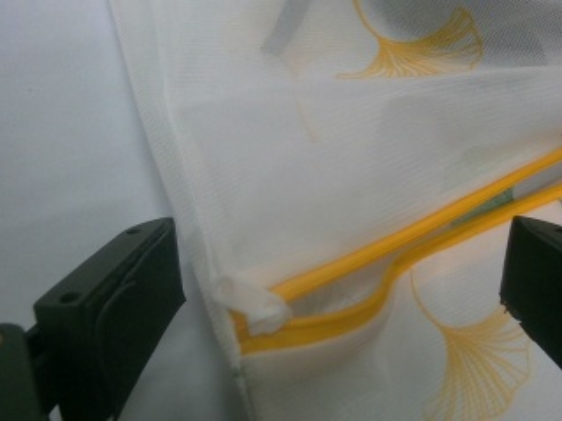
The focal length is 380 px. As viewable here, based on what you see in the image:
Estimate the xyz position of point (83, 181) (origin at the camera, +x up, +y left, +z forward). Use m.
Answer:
(0.009, 0.062, 0.122)

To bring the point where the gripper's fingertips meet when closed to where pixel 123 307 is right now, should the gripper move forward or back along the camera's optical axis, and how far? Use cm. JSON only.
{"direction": "back", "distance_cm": 4.2}

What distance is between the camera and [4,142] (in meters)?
0.123

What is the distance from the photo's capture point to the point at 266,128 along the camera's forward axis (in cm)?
11.9

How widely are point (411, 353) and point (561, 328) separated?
0.044 meters

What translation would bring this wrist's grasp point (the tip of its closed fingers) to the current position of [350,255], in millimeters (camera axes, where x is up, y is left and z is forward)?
(-7, -4, 1)

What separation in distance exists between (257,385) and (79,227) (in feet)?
0.233

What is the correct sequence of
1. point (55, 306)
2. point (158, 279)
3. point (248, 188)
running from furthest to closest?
1. point (248, 188)
2. point (158, 279)
3. point (55, 306)

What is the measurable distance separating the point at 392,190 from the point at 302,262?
0.135ft

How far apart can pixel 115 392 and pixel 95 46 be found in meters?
0.119

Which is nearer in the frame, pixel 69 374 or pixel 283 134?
pixel 69 374

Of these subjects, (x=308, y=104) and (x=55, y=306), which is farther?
(x=308, y=104)

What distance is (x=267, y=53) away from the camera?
14.8cm

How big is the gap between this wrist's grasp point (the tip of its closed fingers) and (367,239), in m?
0.012

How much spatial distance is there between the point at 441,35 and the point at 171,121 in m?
0.130

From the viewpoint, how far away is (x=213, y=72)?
0.124 meters

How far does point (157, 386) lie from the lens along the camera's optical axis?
10.9 centimetres

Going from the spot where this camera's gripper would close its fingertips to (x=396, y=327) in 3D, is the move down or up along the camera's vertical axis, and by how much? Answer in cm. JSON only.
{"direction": "down", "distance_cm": 2.8}

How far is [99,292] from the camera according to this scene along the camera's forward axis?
0.065 meters

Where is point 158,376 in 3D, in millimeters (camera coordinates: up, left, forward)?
(-47, 34, 110)

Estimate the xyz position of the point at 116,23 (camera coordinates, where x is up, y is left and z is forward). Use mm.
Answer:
(67, 59, 139)

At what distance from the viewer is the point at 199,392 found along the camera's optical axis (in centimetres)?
10.7

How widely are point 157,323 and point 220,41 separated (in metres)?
0.102

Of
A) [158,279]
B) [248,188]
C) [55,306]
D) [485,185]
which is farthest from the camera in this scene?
[485,185]

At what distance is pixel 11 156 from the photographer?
4.81 inches

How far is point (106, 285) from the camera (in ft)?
0.218
